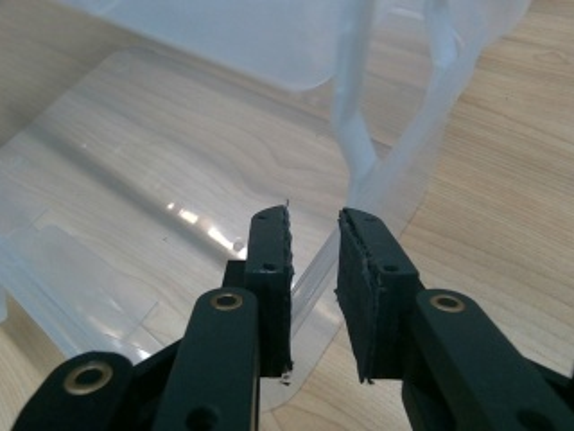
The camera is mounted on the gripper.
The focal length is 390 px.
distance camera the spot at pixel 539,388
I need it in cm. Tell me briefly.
From the lens, the spot at pixel 539,388 is about 5.1 centimetres away.
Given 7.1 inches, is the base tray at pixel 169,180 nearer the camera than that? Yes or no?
no
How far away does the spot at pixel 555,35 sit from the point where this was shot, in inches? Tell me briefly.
From where the picture was taken, the spot at pixel 555,35 is about 10.9 inches away.
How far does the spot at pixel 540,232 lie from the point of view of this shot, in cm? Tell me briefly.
The distance between the lens and the spot at pixel 540,232 is 20.7 centimetres.
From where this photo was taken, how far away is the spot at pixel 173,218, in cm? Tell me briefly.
From where the picture was taken, the spot at pixel 173,218 is about 25.0 centimetres away.
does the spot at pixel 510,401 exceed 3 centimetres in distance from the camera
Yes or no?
yes
